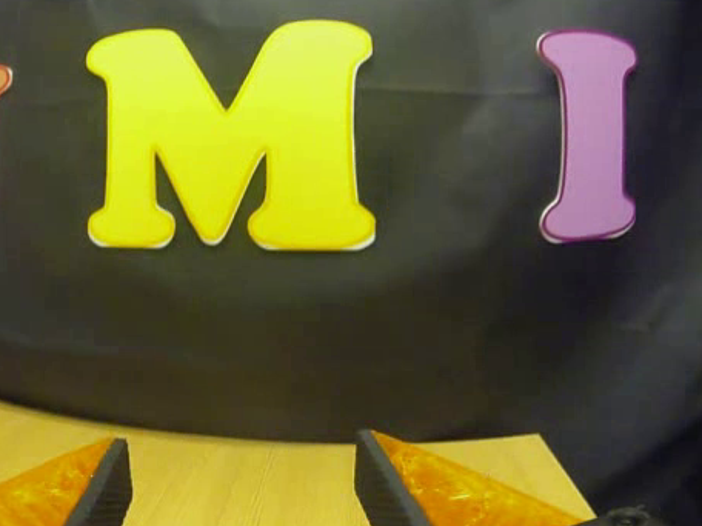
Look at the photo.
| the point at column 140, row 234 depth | 55 cm |
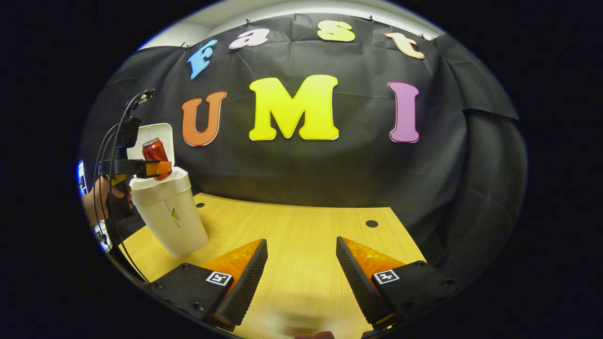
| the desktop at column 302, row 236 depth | 51 cm |
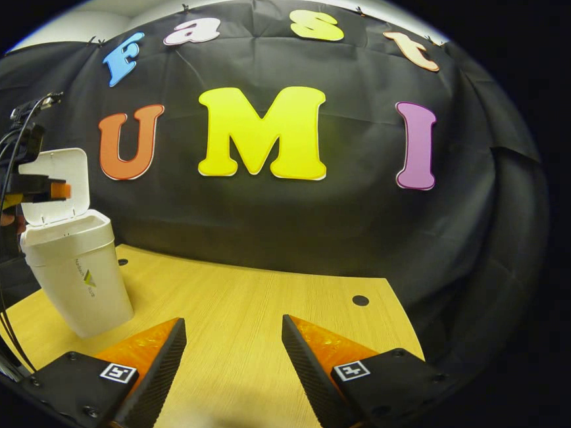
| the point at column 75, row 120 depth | 48 cm |
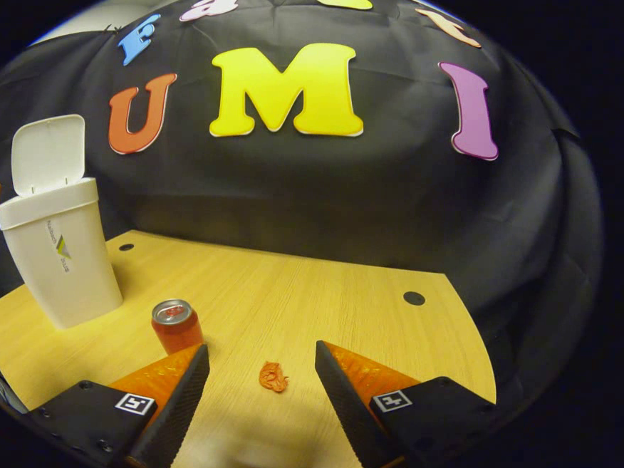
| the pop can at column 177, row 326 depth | 21 cm |
